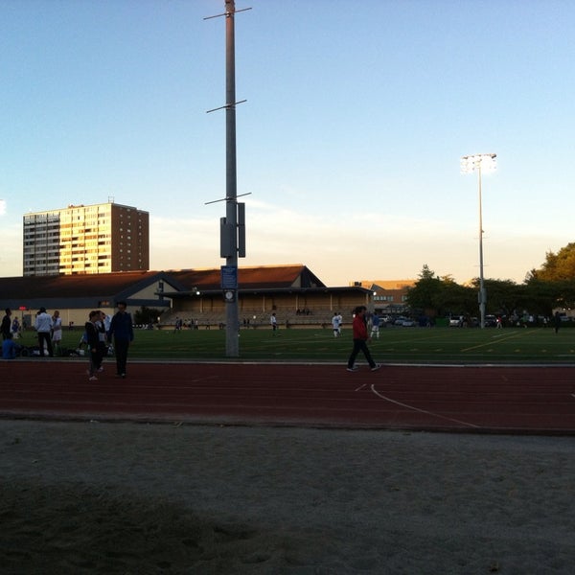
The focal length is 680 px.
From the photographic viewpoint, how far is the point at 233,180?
24.2 meters

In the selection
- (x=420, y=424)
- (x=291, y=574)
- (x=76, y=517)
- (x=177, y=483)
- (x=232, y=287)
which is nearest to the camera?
(x=291, y=574)

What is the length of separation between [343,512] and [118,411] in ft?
22.6

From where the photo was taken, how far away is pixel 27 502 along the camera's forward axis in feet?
18.5

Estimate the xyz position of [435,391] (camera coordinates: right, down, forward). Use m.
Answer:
(2.98, 2.09, 13.65)

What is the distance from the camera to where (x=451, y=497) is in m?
5.79

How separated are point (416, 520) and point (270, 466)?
227 cm

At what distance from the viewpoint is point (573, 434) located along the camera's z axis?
8.97m

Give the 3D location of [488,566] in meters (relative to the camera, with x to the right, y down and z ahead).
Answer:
(1.25, 1.74, 4.23)

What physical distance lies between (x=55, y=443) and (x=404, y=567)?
5645 mm

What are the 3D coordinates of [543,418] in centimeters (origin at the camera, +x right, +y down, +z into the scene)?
(389, 198, 1028)

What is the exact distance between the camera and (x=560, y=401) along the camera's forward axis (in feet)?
39.5

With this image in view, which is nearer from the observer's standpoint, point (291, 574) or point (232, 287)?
point (291, 574)

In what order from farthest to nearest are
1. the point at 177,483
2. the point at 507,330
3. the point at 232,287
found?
the point at 507,330 → the point at 232,287 → the point at 177,483

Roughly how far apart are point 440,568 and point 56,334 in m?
26.3

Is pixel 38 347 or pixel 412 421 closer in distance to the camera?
pixel 412 421

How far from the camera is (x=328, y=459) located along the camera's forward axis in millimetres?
7434

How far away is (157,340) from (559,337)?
2510cm

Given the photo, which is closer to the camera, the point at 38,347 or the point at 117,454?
the point at 117,454

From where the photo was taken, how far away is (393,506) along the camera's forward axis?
219 inches

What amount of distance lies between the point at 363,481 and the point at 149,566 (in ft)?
8.84

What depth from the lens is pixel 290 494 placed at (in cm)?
595

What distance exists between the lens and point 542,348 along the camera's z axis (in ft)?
97.8
